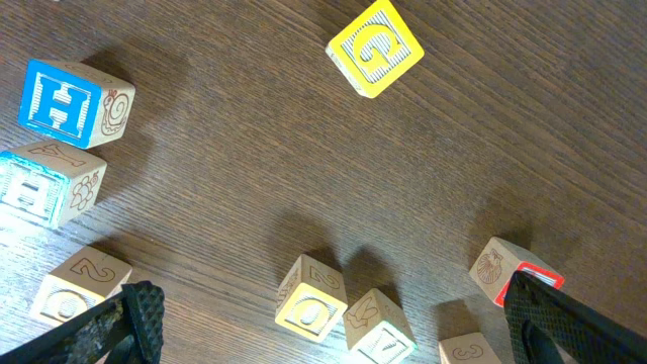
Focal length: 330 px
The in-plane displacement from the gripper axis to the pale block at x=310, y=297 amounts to 6 millimetres to the left and 60 millimetres down.
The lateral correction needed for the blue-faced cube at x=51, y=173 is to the left.
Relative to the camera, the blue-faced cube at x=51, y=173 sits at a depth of 149 millimetres.
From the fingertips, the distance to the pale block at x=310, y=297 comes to 85 millimetres.
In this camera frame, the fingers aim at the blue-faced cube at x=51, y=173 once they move up.
